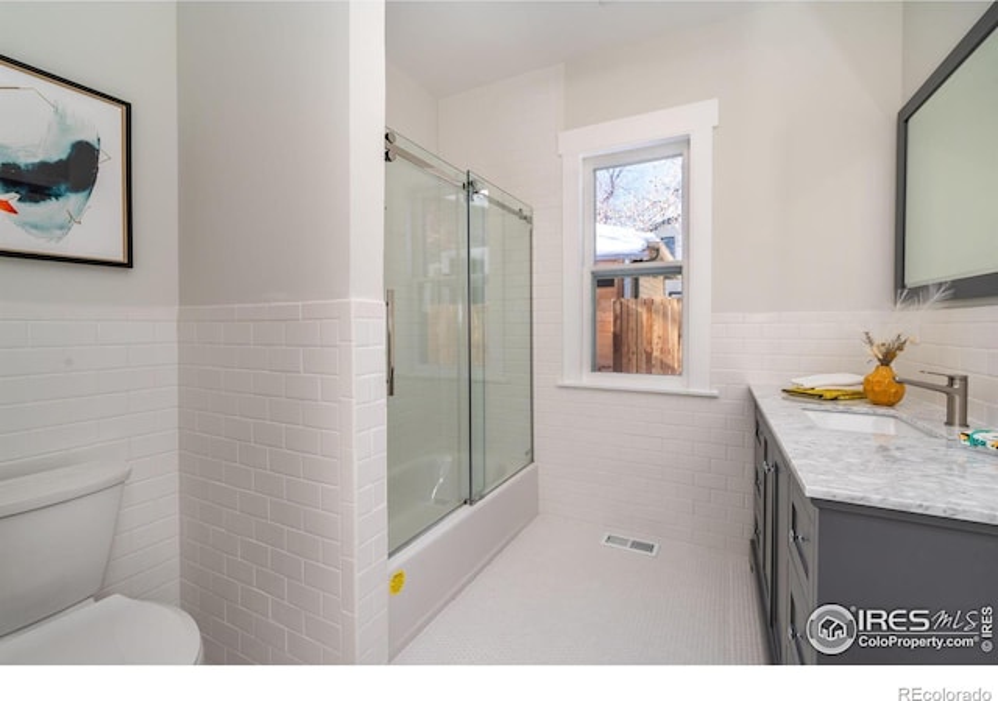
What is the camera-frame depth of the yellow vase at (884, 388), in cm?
166.3
